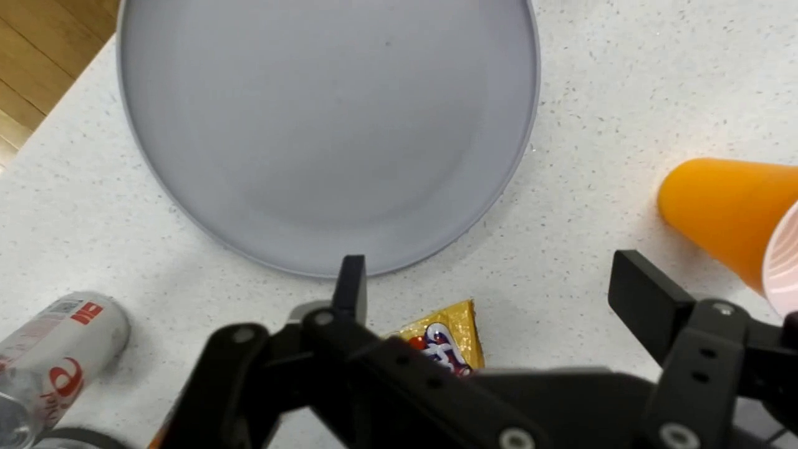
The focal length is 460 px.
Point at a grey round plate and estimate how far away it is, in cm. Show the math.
Position in the image: (336, 124)
Opposite edges: (134, 139), (528, 139)
Size in pixels = 528 - 134 = 394 px
Actual size ≈ 26.0 cm
Distance = focal length · actual size / size in pixels = 460 · 26.0 / 394 = 30.4 cm
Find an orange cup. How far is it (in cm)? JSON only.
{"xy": [724, 206], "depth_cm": 27.6}
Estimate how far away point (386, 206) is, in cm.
33.2
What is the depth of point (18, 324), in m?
0.342
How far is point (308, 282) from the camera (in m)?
0.349
